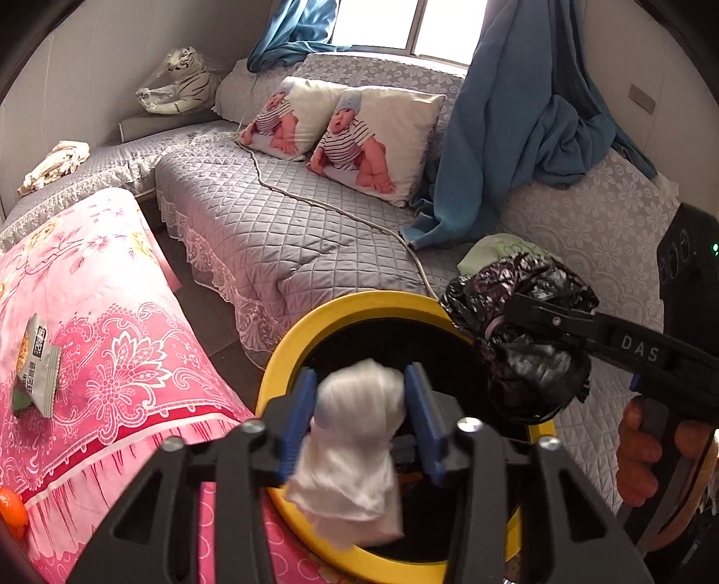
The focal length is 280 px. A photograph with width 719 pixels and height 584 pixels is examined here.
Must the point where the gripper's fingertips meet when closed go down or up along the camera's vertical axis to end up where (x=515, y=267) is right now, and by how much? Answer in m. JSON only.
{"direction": "up", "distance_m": 0.063}

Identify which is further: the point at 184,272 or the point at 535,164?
the point at 184,272

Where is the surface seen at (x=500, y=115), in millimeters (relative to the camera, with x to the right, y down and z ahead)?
(400, -542, 573)

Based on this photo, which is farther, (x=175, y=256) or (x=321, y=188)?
(x=175, y=256)

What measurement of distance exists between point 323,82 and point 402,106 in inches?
17.36

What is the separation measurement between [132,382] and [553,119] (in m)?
0.987

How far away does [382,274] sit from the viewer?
0.465 meters

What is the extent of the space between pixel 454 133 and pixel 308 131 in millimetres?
522

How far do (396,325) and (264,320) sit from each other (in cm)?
31.8

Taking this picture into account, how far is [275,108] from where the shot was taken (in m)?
0.843

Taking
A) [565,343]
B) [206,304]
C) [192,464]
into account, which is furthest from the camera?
[206,304]

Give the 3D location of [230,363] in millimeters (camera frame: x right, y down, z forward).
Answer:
(-353, 159, 684)

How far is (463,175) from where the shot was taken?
619 millimetres

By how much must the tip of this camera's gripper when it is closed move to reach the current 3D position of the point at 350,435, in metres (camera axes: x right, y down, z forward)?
(-0.003, 0.014, -0.034)

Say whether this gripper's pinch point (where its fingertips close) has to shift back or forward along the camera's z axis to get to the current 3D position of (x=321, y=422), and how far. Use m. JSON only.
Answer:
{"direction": "back", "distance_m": 0.030}

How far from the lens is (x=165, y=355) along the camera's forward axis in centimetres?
17.2

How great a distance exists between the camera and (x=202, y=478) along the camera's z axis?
0.200 feet

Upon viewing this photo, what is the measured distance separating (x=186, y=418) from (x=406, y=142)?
2.606 feet

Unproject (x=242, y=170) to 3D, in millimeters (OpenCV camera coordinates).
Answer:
(-360, -413, 719)

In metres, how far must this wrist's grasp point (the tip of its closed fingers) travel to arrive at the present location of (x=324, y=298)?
0.309

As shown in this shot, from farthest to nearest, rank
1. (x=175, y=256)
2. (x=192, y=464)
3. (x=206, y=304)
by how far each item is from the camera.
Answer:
(x=175, y=256) → (x=206, y=304) → (x=192, y=464)

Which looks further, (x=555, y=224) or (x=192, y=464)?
(x=555, y=224)

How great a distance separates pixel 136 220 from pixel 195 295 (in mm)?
463

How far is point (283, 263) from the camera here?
18.30 inches

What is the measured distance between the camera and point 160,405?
0.135m

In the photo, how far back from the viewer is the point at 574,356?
11.5 centimetres

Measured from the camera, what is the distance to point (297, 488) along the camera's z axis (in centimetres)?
8.3
